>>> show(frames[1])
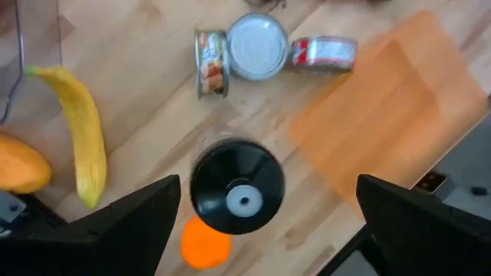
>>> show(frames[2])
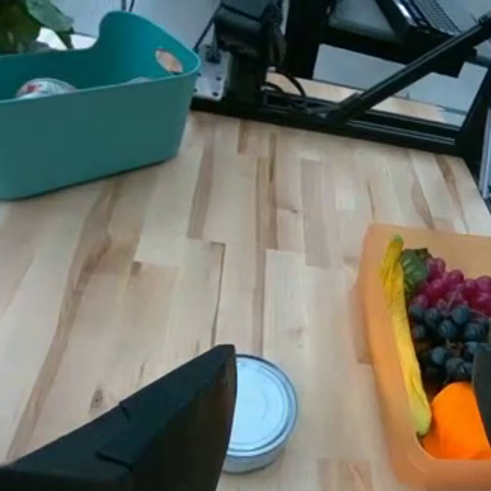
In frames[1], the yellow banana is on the left.
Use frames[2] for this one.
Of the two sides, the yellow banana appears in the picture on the right.
